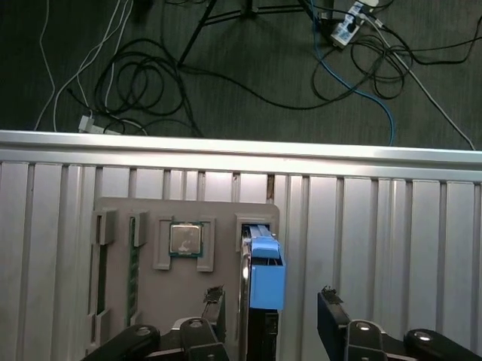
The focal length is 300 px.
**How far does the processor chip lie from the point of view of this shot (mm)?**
320 mm

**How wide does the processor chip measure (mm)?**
33 mm

